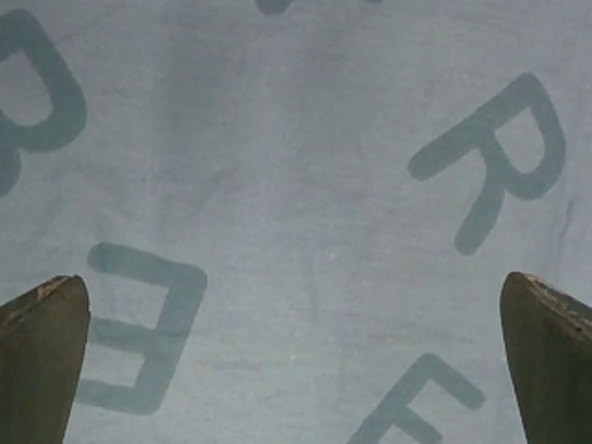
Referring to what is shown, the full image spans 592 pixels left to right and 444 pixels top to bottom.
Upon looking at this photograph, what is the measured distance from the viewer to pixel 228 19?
0.228 meters

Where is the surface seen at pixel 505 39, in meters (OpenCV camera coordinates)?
(0.075, -0.065, 0.257)

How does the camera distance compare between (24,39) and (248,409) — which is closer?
(24,39)

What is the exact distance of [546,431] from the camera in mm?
124

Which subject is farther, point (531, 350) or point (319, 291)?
point (319, 291)

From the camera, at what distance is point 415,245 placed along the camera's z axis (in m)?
0.269

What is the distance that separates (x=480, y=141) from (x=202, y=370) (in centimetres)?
13.0

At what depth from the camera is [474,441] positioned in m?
0.302

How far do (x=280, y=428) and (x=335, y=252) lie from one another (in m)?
0.071

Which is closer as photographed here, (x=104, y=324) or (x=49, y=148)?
(x=49, y=148)

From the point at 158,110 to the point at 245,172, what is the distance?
0.117 feet

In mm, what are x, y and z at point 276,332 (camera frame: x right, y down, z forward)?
(-7, 40, 263)

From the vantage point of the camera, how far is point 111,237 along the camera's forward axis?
0.237 m

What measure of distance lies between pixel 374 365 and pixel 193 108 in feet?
0.395

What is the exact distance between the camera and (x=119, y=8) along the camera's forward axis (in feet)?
0.716

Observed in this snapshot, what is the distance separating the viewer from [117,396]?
0.829 feet

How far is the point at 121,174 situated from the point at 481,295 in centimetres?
14.5

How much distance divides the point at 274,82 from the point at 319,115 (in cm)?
1.9

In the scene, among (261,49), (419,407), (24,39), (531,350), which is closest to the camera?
(531,350)

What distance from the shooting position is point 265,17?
23.2 centimetres

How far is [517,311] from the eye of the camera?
0.140 m

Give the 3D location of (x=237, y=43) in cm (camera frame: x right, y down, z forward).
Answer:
(-1.9, -5.8, 23.1)

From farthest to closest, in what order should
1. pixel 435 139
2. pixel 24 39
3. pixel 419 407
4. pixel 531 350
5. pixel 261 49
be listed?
pixel 419 407, pixel 435 139, pixel 261 49, pixel 24 39, pixel 531 350
